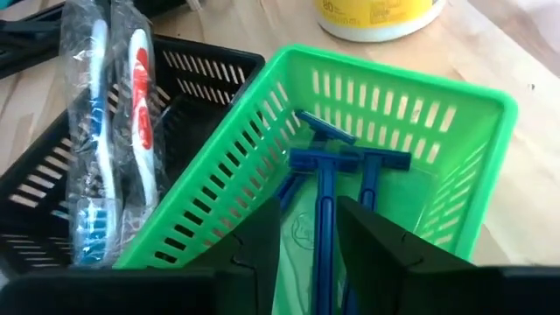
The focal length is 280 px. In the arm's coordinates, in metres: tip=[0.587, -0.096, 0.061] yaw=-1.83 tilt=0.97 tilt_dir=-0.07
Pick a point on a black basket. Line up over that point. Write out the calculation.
Black basket: at (211, 65)
Going straight down, the gripper lands at: (324, 229)
Gap right in the image ≈ -0.065 m
Gap up in the image ≈ 0.111 m
Image right, in the arm's axes = (cos(yaw), sin(yaw)) = (cos(-1.83), sin(-1.83)) = (-0.256, -0.967)
Image up, in the arm's axes = (-sin(yaw), cos(yaw)) = (0.967, -0.256)
Move = gap right × image right + gap up × image up = -0.065 × (-0.256, -0.967) + 0.111 × (0.967, -0.256) = (0.124, 0.034) m
Target = tip + move = (0.587, -0.096) + (0.124, 0.034) = (0.711, -0.062) m
Distance to move = √(0.124² + 0.034²) = 0.129 m
Lined up before moving (within 0.02 m)? 0.129 ≥ 0.02, so no
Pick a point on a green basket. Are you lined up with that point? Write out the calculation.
Green basket: at (455, 115)
Going straight down, the gripper lands at: (324, 229)
Gap right in the image ≈ 0.065 m
Gap up in the image ≈ 0.042 m
Image right, in the arm's axes = (cos(yaw), sin(yaw)) = (cos(-1.83), sin(-1.83)) = (-0.256, -0.967)
Image up, in the arm's axes = (-sin(yaw), cos(yaw)) = (0.967, -0.256)
Move = gap right × image right + gap up × image up = 0.065 × (-0.256, -0.967) + 0.042 × (0.967, -0.256) = (0.024, -0.074) m
Target = tip + move = (0.587, -0.096) + (0.024, -0.074) = (0.611, -0.170) m
Distance to move = √(0.024² + (-0.074)²) = 0.078 m
Lined up (within 0.02 m)? 0.078 ≥ 0.02, so no
